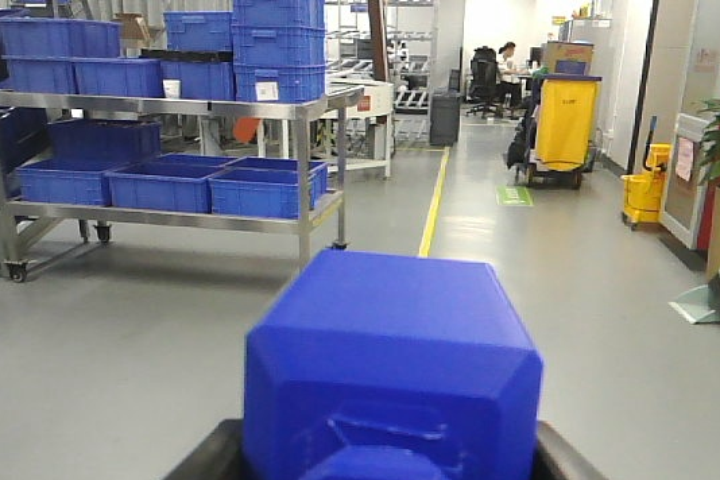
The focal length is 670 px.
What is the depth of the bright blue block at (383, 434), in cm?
10.7
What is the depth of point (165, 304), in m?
2.993
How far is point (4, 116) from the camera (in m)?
3.167
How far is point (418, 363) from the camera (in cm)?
10.4
